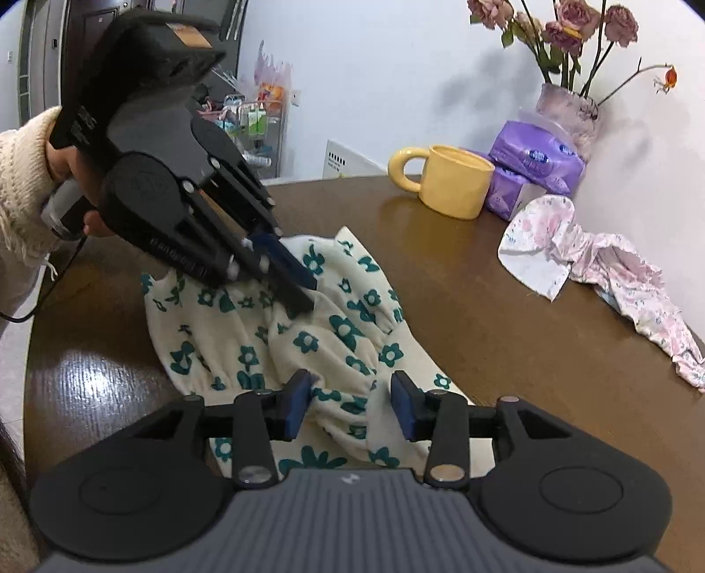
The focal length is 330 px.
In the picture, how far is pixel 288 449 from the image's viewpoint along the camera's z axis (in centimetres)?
14.2

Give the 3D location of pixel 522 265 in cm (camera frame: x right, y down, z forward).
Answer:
(19.5, -3.8, 34.2)

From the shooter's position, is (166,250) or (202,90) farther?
(202,90)

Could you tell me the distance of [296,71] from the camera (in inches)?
51.65

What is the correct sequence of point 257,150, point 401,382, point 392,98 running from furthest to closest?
point 257,150
point 392,98
point 401,382

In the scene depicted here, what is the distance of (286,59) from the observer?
1.36 metres

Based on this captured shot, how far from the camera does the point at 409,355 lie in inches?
7.66

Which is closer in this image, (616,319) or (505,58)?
(616,319)

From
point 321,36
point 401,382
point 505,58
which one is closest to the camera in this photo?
point 401,382

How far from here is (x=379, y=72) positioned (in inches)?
34.90

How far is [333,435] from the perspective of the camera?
0.14m

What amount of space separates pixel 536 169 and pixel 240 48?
2.60 metres

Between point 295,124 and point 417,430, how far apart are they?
1643mm

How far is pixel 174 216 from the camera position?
135 millimetres

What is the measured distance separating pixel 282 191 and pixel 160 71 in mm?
298

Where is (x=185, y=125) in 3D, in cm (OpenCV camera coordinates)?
(-10.4, -10.8, 16.5)

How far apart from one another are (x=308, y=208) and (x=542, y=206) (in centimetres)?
29.5

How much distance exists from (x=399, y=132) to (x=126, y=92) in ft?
3.06

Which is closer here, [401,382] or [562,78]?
[401,382]

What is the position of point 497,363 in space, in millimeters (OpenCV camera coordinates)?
(110, 49, 229)

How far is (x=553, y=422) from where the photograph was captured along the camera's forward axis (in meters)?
0.07

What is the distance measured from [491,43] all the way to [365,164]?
2.014 feet

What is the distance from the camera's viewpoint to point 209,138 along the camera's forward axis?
0.612 feet
